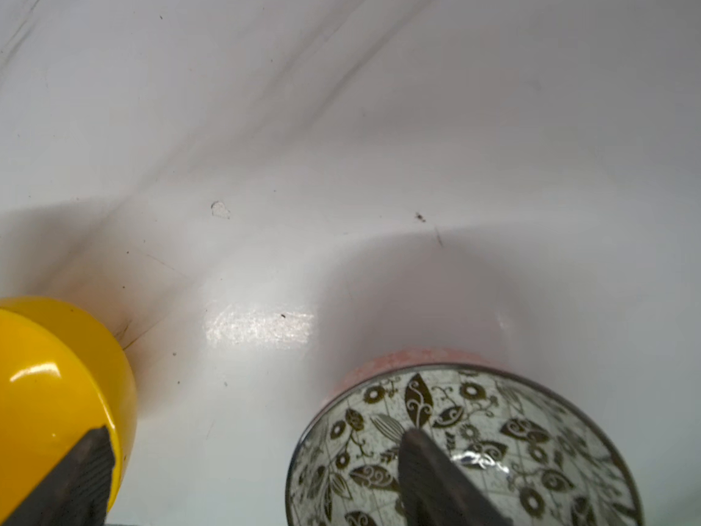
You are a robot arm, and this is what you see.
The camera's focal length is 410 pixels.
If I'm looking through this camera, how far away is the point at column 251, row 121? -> About 17.9cm.
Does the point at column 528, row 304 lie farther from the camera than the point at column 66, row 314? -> Yes.
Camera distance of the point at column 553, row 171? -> About 19.1cm.
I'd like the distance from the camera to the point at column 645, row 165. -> About 19.2cm.
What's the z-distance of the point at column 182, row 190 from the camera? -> About 18.7cm.
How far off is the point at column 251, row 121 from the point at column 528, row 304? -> About 14.5cm.
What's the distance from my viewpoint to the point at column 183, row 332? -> About 20.7cm.
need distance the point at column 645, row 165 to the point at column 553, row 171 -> About 3.2cm.
